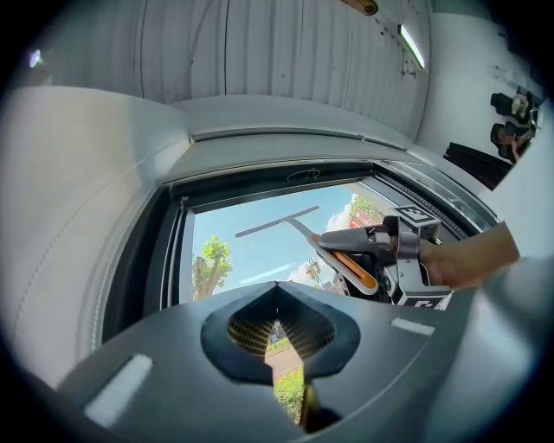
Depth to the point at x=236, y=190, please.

Approximately 312 millimeters.

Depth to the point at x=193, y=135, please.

Approximately 678 millimeters.

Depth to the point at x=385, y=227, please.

Approximately 155 millimeters.

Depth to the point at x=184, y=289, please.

Approximately 162 millimeters.

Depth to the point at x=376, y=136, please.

Approximately 1340 millimeters.

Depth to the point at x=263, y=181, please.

Approximately 336 millimeters.

